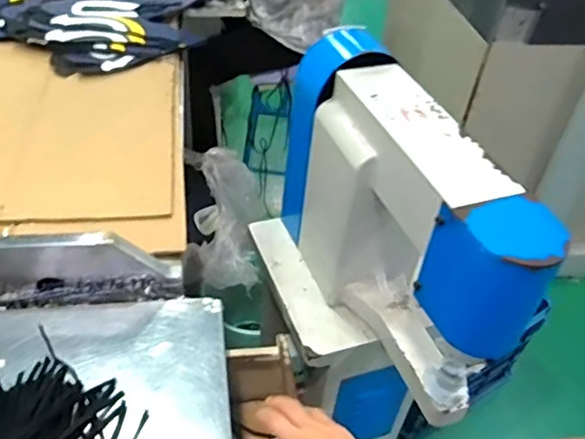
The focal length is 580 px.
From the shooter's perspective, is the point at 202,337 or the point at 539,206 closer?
the point at 539,206

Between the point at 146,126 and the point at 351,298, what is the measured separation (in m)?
0.427

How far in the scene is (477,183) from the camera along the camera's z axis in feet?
1.987

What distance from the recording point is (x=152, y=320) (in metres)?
0.685

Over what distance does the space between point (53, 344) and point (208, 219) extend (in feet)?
2.841

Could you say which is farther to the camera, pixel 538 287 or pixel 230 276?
pixel 230 276

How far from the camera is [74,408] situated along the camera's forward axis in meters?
0.578

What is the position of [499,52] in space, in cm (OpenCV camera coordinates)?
(48.2, -38.8, 137.1)

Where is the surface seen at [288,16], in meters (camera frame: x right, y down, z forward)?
(-0.013, -0.560, 1.612)

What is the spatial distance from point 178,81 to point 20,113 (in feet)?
0.899

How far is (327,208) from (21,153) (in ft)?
1.539

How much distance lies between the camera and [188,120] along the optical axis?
5.478ft

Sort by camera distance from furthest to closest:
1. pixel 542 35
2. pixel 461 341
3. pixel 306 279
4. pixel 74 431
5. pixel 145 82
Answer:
pixel 542 35, pixel 145 82, pixel 306 279, pixel 461 341, pixel 74 431

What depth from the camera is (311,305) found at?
34.23 inches

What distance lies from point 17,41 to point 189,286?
65.4cm

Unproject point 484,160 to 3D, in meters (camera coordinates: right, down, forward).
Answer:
(0.208, -0.064, 0.631)

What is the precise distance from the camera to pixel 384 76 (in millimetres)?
754

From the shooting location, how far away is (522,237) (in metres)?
0.548

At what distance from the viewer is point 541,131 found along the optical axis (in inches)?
60.31

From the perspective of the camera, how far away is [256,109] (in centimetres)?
188.1

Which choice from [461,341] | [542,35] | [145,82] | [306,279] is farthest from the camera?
[542,35]

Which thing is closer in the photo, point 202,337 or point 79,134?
point 202,337

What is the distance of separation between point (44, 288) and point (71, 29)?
1.951 ft
